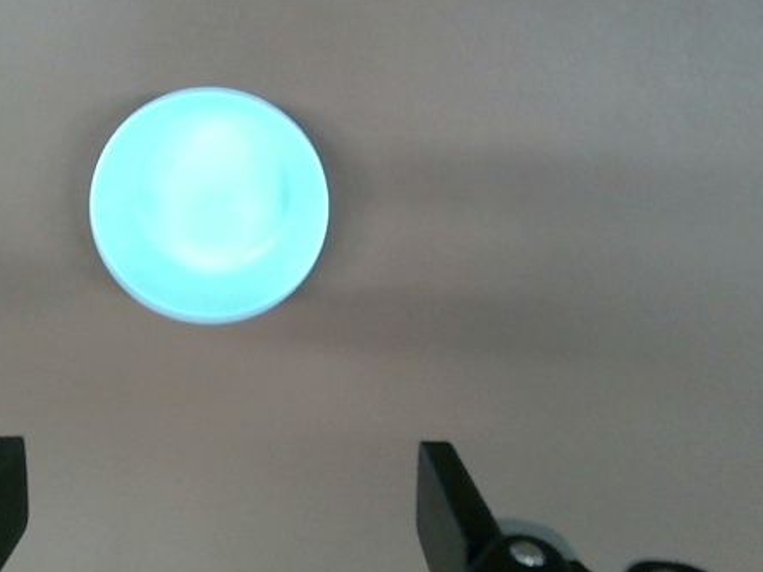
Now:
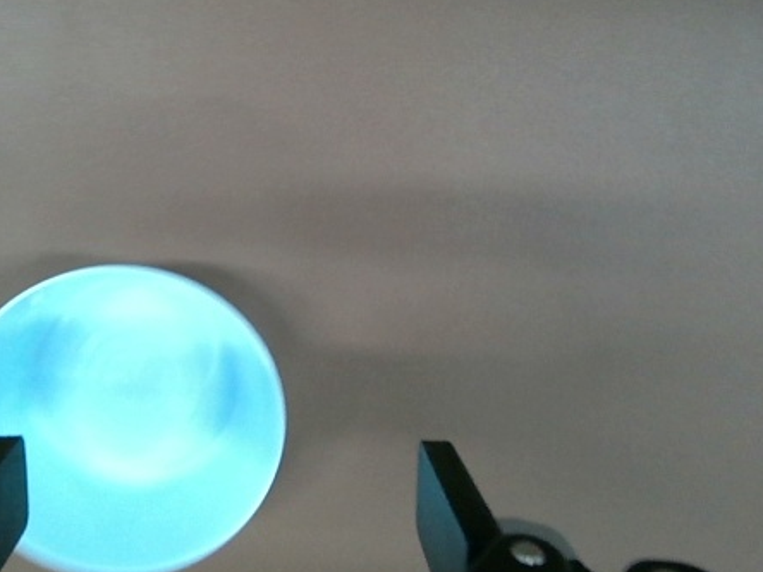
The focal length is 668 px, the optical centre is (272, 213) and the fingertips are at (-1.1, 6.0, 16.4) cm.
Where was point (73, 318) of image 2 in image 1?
[170, 139]
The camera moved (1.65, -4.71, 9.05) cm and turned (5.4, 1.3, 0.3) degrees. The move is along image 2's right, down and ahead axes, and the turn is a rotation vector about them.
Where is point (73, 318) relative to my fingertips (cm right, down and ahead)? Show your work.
Match in image 1: (170, 139)
Lens distortion: small
Without the rotation = (170, 139) rotated by (-5.4, -1.3, -0.3) degrees = (155, 203)
Parallax in y = 203 − 318 = -115 px
Pixels from centre = 203 − 213 = -10 px
Depth = (focal length × move down − pixels from centre × move ahead) / parallax = (668 × (-4.71) − (-10) × 9.05) / (-115) = (-3146.28 − (-90.5)) / (-115) = -3055.78 / (-115) = 26.6 cm
Right of the camera = (x − centre x) × depth / focal length = (73 − 272) × 26.6 / 668 = -7.9 cm
Down from the camera = (y − centre y) × depth / focal length = (318 − 213) × 26.6 / 668 = 4.2 cm
Offset = (right, down, depth) − fingertips = (-7.9, 4.2, 26.6) − (-1.1, 6.0, 16.4) = (-6.8, -1.8, 10.2) cm
Between the fingers? no
